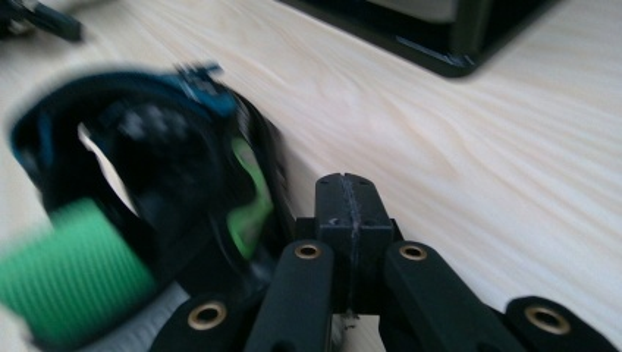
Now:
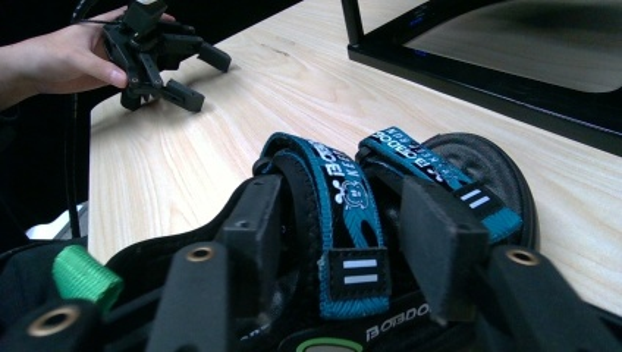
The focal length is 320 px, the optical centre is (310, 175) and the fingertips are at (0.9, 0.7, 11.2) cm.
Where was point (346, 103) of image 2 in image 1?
[233, 33]
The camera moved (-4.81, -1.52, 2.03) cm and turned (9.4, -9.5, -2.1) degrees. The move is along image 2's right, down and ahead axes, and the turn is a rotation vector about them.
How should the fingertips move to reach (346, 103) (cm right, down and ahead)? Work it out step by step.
Same point in image 1: (233, 33)
Lens distortion: small
Without the rotation = (233, 33) rotated by (-9.4, 9.5, 2.1) degrees = (294, 93)
Disparity in x = 294 - 346 = -52 px
Pixels from centre = 294 - 310 = -16 px
Depth = (focal length * move right - pixels from centre * move ahead) / disparity = (320 * (-4.81) - (-16) * 2.03) / (-52) = (-1539.2 - (-32.48)) / (-52) = -1506.72 / (-52) = 29.0 cm
Right of the camera = (x - centre x) * depth / focal length = (346 - 310) * 29.0 / 320 = 3.3 cm
Down from the camera = (y - centre y) * depth / focal length = (103 - 175) * 29.0 / 320 = -6.5 cm
Offset = (right, down, depth) - fingertips = (3.3, -6.5, 29.0) - (0.9, 0.7, 11.2) = (2.4, -7.2, 17.8) cm
Would closing now pinch that exact spot? no
